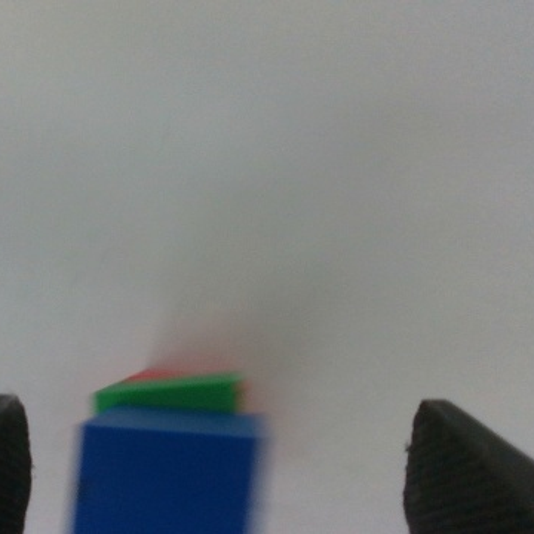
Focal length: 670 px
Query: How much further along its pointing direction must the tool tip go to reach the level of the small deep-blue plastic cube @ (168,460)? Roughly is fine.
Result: 7 cm.
